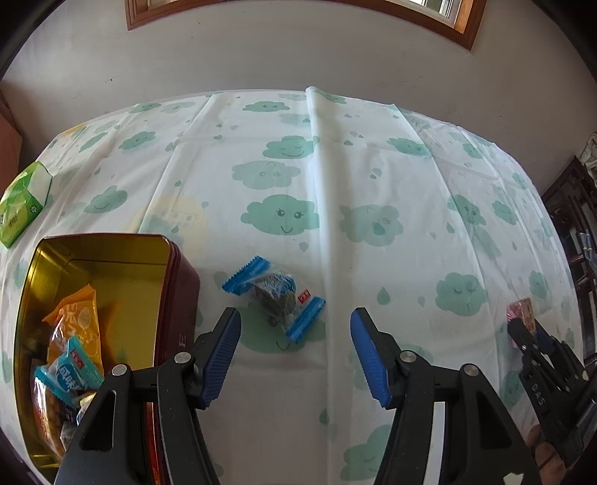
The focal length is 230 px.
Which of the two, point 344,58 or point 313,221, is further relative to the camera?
point 344,58

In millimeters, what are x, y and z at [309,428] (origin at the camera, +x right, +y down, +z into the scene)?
(8, 116, 121)

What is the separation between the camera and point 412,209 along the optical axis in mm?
216

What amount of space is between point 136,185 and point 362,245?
9.80 inches

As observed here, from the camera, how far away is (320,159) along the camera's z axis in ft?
0.73

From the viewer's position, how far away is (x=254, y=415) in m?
0.12

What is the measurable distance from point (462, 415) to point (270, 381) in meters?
0.12

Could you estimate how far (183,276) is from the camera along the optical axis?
0.13 m

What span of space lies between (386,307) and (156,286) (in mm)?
182

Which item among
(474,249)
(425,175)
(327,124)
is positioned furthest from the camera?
(327,124)

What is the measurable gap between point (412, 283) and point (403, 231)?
5.3cm

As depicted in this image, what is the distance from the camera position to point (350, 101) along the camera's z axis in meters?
0.33

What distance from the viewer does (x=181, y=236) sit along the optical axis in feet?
0.60

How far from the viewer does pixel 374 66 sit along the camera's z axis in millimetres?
711

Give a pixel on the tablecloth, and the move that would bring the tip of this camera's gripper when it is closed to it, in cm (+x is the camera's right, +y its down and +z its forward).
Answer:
(373, 179), offset (8.3, -11.5, 10.1)

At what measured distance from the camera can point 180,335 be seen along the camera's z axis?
120 mm

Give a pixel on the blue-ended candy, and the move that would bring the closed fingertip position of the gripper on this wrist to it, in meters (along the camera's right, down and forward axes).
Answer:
[274, 293], offset (-0.014, -0.009, 0.015)

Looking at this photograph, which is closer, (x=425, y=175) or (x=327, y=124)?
(x=425, y=175)

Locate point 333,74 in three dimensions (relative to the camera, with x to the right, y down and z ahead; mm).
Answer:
(159, -783, 769)
